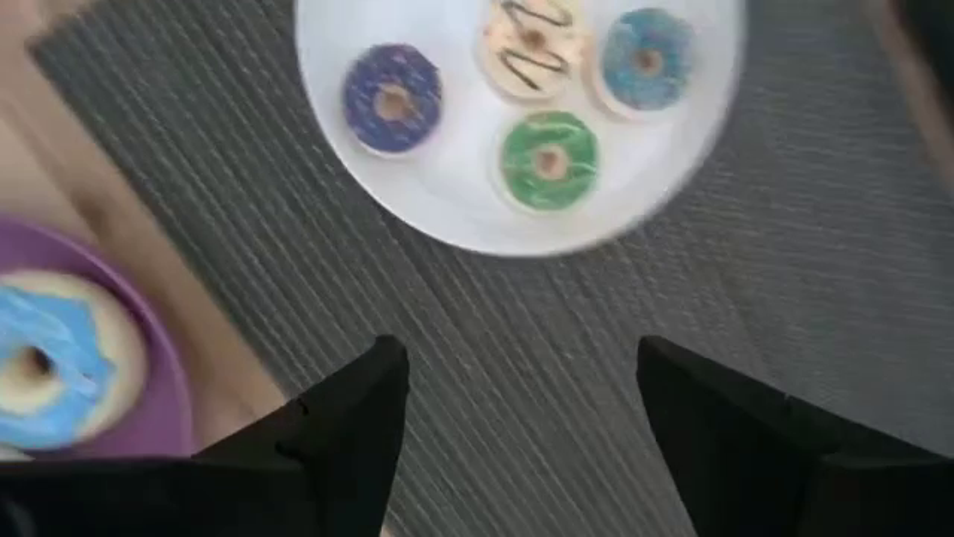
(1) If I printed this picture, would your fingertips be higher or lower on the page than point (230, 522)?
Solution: higher
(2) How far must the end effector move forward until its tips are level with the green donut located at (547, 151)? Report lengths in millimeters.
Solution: 129
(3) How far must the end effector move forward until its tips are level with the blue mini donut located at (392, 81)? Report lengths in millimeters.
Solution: 132
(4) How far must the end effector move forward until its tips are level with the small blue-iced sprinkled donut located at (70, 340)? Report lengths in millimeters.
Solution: 88
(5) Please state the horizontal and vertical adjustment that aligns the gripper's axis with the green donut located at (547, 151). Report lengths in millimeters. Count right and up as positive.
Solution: (19, 30)
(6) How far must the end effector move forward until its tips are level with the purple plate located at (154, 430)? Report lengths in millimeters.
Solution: 93
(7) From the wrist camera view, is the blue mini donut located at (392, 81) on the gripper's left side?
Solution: yes
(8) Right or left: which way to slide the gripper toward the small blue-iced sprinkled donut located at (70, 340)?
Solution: left
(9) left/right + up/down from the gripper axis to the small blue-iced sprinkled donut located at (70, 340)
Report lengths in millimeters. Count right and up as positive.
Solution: (-189, -45)
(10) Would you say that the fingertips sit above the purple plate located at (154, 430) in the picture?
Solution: yes
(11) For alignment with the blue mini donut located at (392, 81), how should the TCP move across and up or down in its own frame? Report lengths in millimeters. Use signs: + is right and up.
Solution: (-50, 60)
